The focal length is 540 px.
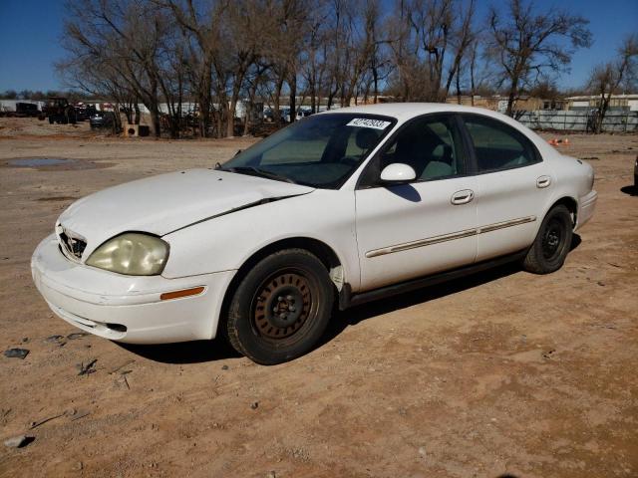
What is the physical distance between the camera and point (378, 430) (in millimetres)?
2738

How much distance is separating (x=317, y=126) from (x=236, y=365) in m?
2.06

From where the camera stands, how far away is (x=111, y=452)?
8.39ft

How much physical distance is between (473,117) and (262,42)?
30.5 metres

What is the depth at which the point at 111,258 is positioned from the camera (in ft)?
9.86

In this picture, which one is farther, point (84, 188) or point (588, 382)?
point (84, 188)

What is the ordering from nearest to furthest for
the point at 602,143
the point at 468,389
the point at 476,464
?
the point at 476,464 < the point at 468,389 < the point at 602,143

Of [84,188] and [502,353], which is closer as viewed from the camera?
[502,353]

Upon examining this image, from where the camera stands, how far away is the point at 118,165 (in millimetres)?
14891

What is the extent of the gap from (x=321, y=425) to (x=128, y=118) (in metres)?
41.5

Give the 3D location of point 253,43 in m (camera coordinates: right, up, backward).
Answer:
(-3.93, 11.80, -32.66)

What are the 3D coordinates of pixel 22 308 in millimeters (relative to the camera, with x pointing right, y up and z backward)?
(-2317, -541, -4234)

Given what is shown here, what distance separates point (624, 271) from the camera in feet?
17.5

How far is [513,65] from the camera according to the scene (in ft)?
156

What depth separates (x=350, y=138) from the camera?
4.04 meters

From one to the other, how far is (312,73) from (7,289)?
33.5 meters

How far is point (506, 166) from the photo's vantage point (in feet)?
14.8

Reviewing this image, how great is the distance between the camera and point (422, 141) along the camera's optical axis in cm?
410

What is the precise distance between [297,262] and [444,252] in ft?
4.26

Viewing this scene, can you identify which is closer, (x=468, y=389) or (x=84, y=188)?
(x=468, y=389)

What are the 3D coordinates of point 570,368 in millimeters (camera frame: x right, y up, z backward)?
(1569, -811, -3379)

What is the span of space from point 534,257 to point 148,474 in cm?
387

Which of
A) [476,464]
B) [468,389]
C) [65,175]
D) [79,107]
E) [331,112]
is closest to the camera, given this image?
[476,464]
